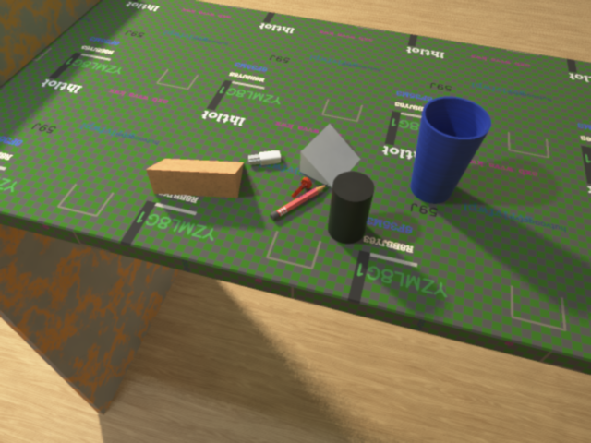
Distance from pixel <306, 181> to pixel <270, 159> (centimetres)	6.3
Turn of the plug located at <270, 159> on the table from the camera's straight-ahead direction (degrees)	77
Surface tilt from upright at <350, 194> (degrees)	90
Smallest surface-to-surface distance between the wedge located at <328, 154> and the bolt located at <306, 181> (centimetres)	1.5
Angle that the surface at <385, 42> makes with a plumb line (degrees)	90
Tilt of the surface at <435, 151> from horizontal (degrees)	84
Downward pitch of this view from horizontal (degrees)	51
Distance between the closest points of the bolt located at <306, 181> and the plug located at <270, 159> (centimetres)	4.7
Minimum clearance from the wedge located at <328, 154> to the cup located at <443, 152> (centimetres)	7.5
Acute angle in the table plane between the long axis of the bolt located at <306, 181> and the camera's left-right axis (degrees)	53
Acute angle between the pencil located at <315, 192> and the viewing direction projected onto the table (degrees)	50
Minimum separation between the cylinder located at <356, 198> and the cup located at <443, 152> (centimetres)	7.6
